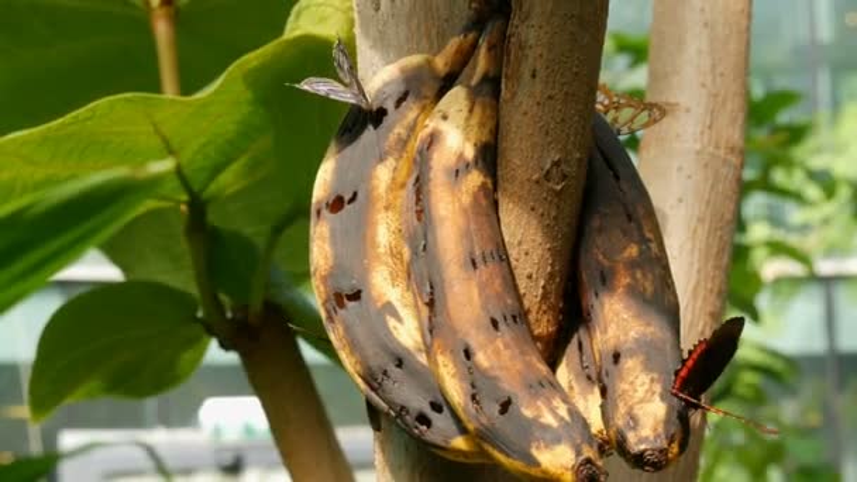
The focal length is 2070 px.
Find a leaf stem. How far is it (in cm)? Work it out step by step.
Pixel: (202, 265)
Edges: (176, 164), (224, 347)
Size in the image = sqrt((224 - 176)^2 + (347 - 164)^2) = 189 px
Real size: about 11.0 cm
Depth = focal length * real size / size in the image = 2070 * 11.0 / 189 = 120.5 cm
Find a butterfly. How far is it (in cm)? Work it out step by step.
Pixel: (711, 369)
Edges: (708, 410), (723, 322)
Size in the image = sqrt((723 - 708)^2 + (410 - 322)^2) = 89 px
Real size: about 3.7 cm
Depth = focal length * real size / size in the image = 2070 * 3.7 / 89 = 86.1 cm
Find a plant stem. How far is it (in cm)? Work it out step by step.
Pixel: (267, 265)
Edges: (250, 323), (289, 209)
Size in the image = sqrt((289 - 250)^2 + (323 - 209)^2) = 120 px
Real size: about 7.0 cm
Depth = focal length * real size / size in the image = 2070 * 7.0 / 120 = 120.8 cm
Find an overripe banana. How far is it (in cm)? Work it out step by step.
Pixel: (630, 307)
Edges: (599, 116), (653, 468)
Size in the image = sqrt((653 - 599)^2 + (468 - 116)^2) = 356 px
Real size: about 15.5 cm
Depth = focal length * real size / size in the image = 2070 * 15.5 / 356 = 90.1 cm
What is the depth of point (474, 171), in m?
0.931
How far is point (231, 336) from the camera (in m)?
1.221
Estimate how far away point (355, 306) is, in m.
0.934
